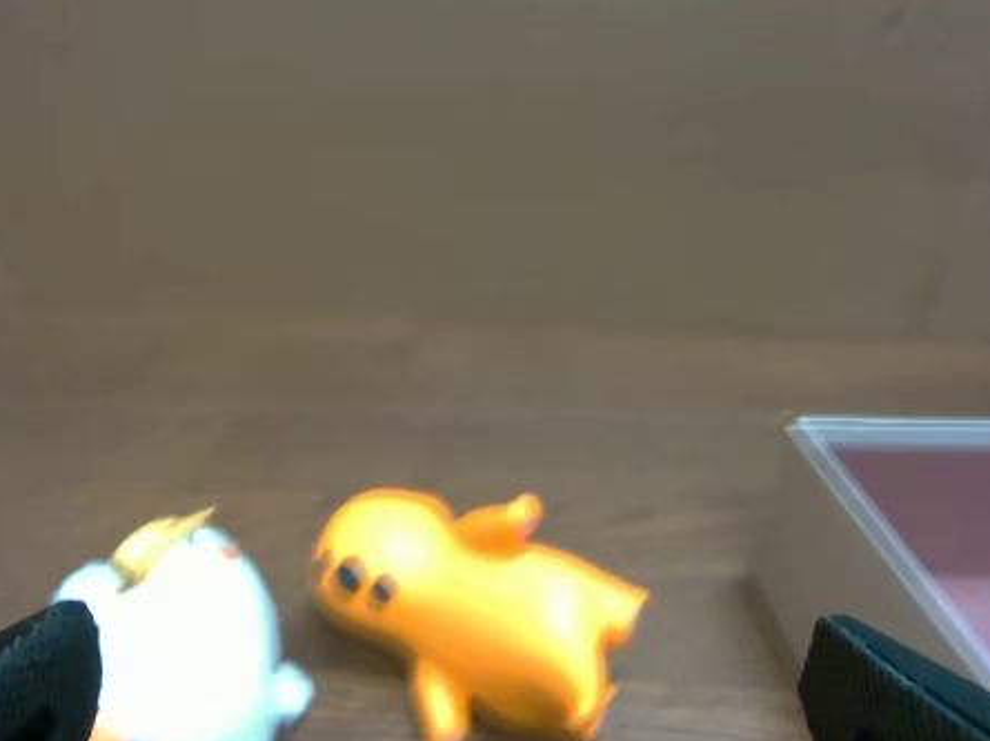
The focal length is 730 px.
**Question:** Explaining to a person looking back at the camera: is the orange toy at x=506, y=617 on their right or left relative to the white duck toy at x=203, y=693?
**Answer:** left

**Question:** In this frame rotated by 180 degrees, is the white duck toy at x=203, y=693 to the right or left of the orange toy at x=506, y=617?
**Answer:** right

